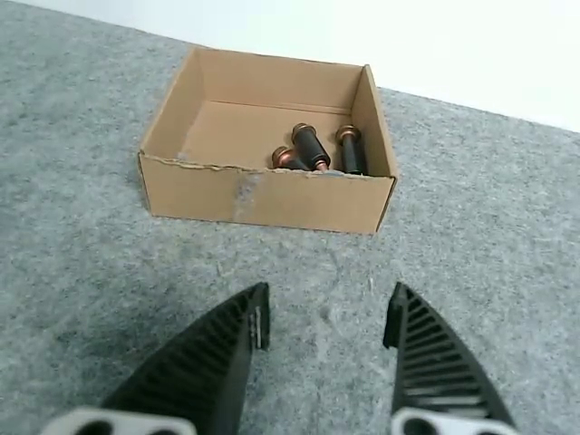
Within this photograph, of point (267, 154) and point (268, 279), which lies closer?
point (268, 279)

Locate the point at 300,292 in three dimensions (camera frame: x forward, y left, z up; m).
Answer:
(0.235, 0.000, -0.043)

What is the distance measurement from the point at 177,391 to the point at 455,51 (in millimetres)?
404

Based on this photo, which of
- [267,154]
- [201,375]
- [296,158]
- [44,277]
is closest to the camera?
[201,375]

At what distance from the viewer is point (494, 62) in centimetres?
38.9

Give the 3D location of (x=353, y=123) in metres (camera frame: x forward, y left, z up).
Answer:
(0.360, -0.047, 0.083)

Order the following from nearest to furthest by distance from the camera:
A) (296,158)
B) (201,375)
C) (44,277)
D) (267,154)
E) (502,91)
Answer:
1. (201,375)
2. (44,277)
3. (296,158)
4. (267,154)
5. (502,91)

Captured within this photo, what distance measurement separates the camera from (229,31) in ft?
1.450

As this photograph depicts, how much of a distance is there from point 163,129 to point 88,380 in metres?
0.153

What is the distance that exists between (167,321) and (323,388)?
0.087m

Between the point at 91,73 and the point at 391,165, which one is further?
the point at 91,73

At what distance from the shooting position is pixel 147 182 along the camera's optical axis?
24.3cm

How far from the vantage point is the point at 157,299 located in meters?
0.221

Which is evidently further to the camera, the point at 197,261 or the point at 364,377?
the point at 197,261

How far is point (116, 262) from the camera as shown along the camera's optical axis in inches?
9.28

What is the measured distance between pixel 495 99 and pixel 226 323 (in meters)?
0.401

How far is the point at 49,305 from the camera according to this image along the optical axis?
212 millimetres

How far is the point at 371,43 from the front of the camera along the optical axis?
0.409 meters

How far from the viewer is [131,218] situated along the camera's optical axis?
261 mm

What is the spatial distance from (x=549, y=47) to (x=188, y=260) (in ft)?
1.193

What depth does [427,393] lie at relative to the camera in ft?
0.273

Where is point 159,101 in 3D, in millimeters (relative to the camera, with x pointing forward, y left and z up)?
(362, 125, 103)
